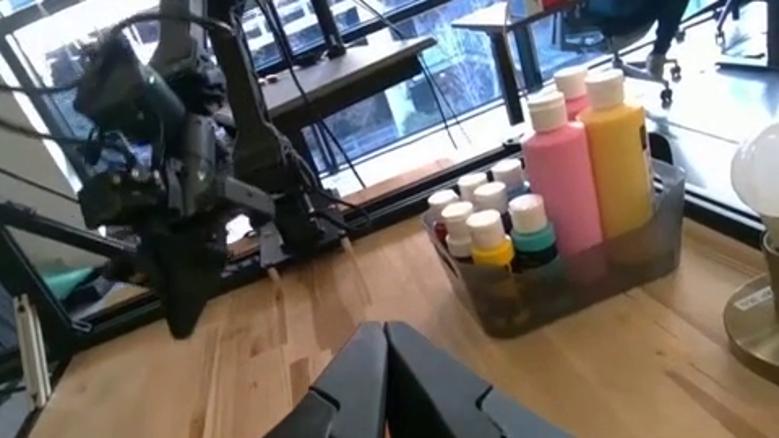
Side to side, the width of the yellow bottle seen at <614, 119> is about 1.7 inches.
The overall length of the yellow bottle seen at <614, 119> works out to 5.1 inches.
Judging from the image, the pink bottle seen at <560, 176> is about 5.1 inches long.
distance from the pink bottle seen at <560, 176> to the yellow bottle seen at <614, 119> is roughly 2.2 inches
